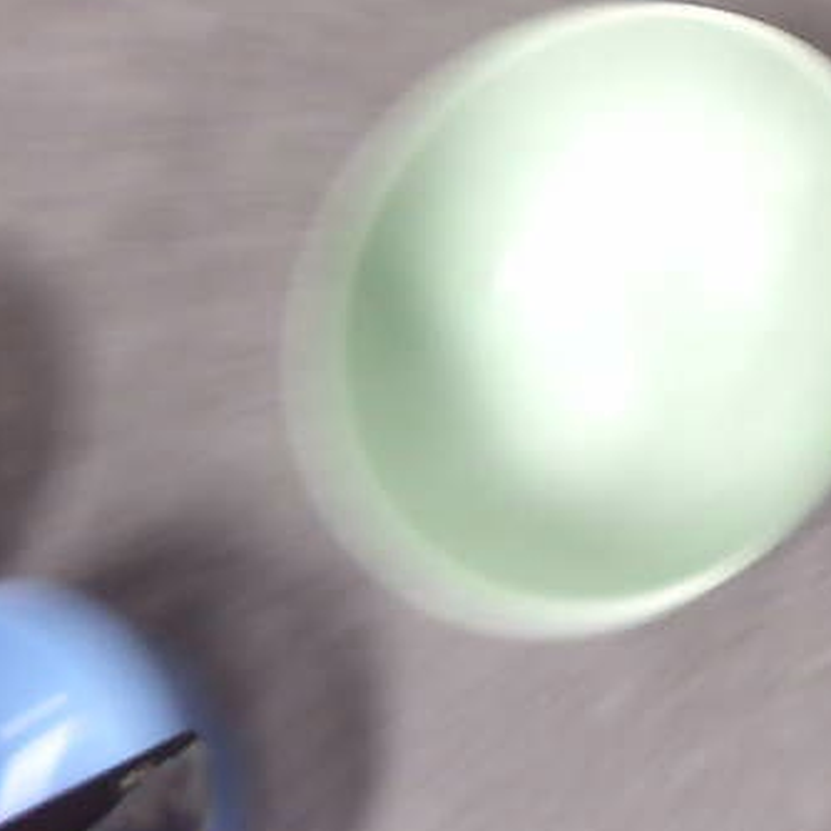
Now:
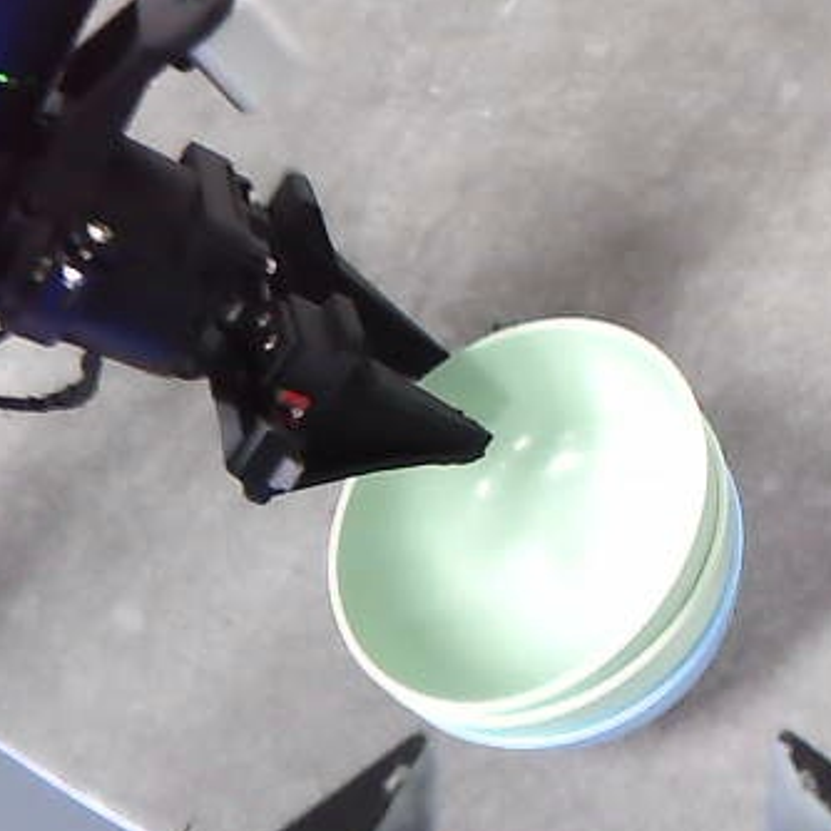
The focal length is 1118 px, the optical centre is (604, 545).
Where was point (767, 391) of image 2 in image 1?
[251, 480]
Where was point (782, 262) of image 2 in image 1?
[222, 284]
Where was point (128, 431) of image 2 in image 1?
out of view
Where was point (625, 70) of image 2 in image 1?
out of view
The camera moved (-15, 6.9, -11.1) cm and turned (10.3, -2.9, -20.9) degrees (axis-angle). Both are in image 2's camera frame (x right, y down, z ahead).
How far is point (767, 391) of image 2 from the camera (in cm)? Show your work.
Same point in image 1: (251, 480)
Lens distortion: small
Corrected for the turn = (251, 480) rotated by (-10.3, 2.9, 20.9) degrees = (322, 567)
Parallax in x = 322 - 767 = -445 px
Pixels from centre = 322 - 604 = -282 px
Depth = (focal length · move right - pixels from centre · move ahead) / parallax = (1118 · (-15) - (-282) · (-11.1)) / (-445) = (-16770 - 3130.2) / (-445) = -19900.2 / (-445) = 44.7 cm
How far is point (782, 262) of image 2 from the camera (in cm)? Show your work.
Same point in image 1: (222, 284)
Lens distortion: small
Corrected for the turn = (222, 284) rotated by (-10.3, 2.9, 20.9) degrees = (372, 385)
Parallax in x = 372 - 782 = -410 px
Pixels from centre = 372 - 604 = -232 px
Depth = (focal length · move right - pixels from centre · move ahead) / parallax = (1118 · (-15) - (-232) · (-11.1)) / (-410) = (-16770 - 2575.2) / (-410) = -19345.2 / (-410) = 47.2 cm
